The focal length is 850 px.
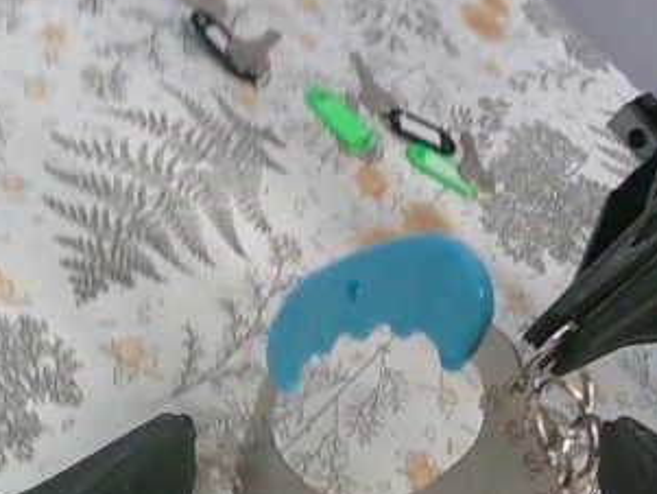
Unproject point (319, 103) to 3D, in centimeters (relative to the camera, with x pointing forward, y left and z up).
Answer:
(48.7, 0.4, 7.9)

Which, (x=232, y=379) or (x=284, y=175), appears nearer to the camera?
(x=232, y=379)

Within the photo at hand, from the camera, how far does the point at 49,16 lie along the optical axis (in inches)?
17.20

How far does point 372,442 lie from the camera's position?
1.180 feet

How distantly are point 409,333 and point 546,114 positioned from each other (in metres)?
0.430

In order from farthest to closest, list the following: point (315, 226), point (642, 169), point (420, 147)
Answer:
point (420, 147) > point (315, 226) > point (642, 169)

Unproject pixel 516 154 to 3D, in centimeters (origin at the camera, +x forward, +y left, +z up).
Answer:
(55.2, -12.3, 6.0)

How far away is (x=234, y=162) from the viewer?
0.430m

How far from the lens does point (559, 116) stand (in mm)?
607

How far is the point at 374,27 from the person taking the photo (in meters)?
0.566

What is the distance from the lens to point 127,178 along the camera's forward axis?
1.290 feet

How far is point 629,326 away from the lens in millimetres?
174

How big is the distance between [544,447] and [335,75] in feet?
1.211

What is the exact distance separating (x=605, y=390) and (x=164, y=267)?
24.4 centimetres

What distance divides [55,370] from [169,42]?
0.693 feet

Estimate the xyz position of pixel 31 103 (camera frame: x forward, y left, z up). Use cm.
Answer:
(39.7, 13.0, 6.2)

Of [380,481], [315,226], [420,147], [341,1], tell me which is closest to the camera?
[380,481]

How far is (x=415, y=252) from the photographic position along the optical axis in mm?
211

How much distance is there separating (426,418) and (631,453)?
10.24 inches

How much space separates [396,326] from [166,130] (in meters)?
0.242

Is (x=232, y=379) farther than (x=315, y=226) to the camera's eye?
No

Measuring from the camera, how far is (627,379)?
461 millimetres

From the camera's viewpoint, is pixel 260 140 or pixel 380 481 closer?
pixel 380 481
